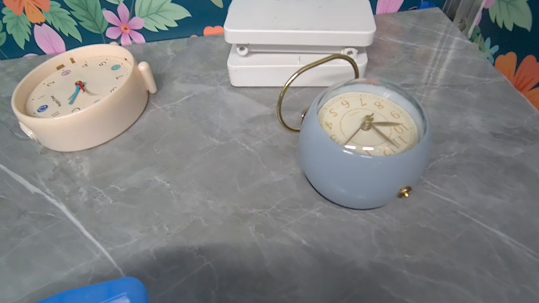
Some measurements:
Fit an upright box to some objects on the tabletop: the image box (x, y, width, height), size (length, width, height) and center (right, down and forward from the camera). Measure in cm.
blue round alarm clock: [277, 54, 154, 155], [9.6, 7.8, 5.0], [5.7, -0.3, 22.0] cm

